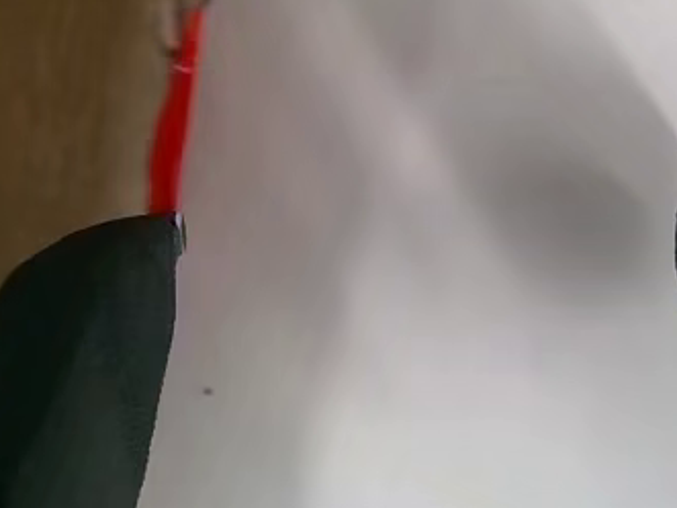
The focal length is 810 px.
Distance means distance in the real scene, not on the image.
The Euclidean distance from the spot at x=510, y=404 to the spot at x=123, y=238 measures 7.4 cm.
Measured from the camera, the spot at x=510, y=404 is 13.2 cm away.
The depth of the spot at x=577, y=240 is 12.7 cm.
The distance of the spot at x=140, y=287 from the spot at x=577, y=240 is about 7.2 cm.
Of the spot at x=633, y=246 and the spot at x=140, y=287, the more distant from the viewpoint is the spot at x=633, y=246.
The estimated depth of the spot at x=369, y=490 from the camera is 14.1 cm.
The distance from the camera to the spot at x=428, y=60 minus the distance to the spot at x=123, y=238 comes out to 4.6 cm.
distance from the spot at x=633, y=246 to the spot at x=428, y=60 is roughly 4.4 cm
